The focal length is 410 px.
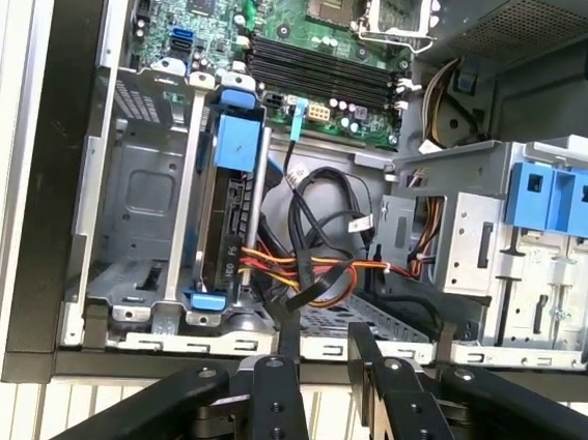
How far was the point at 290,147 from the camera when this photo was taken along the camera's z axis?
1.155ft

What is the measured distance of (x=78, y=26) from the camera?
6.97 inches

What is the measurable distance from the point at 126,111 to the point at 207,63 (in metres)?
0.08

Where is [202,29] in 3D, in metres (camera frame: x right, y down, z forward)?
(-0.077, -0.160, 0.344)

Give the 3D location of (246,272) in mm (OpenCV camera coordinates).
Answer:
(-26, 29, 227)

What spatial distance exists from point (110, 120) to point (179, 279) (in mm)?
87

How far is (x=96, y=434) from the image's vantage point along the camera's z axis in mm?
83

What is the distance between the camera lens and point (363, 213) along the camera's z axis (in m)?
0.37

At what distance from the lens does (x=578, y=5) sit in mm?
280

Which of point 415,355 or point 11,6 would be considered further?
point 11,6

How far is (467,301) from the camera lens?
0.894 ft

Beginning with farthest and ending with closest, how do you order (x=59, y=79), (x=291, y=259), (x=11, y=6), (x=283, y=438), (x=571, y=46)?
(x=571, y=46) > (x=11, y=6) > (x=291, y=259) > (x=59, y=79) > (x=283, y=438)

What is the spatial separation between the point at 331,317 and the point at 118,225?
7.71 inches

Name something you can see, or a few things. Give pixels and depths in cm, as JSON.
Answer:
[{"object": "silver-grey blue-bracketed disk", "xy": [230, 212], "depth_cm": 21.9}, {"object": "drive cage", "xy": [150, 208], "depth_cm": 35.4}]

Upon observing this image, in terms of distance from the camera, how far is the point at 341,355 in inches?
8.73

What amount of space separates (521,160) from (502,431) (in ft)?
0.66

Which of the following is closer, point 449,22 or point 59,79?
point 59,79

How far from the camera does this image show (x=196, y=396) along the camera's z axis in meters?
0.10
